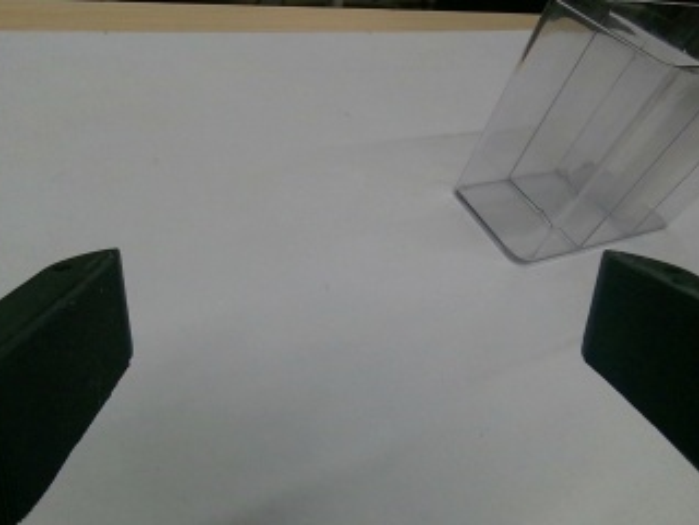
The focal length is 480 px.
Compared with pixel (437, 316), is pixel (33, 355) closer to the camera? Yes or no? yes
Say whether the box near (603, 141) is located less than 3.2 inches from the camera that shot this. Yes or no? no
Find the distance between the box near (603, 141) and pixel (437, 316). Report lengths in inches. 3.7
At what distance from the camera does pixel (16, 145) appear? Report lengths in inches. 8.2
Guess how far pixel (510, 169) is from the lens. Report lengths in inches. 9.2
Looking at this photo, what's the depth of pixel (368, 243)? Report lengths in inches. 8.6
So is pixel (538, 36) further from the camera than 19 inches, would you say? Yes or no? no
